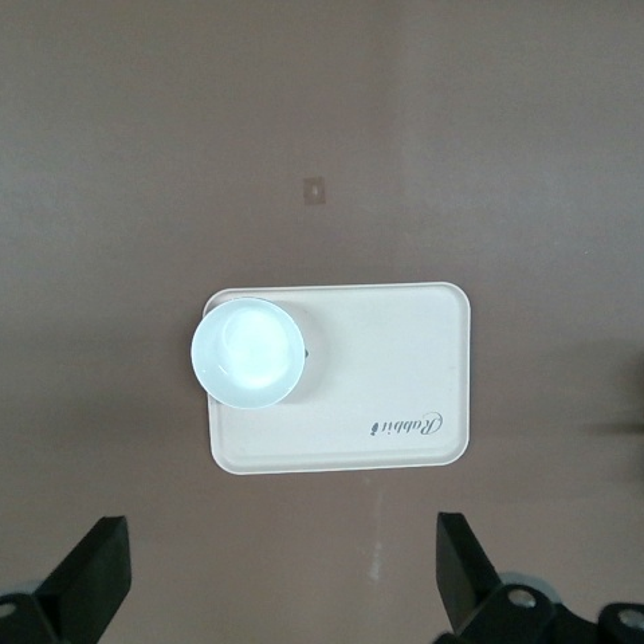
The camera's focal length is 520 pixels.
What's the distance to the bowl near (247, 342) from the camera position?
0.582 m.
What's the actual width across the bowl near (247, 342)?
0.120 m.
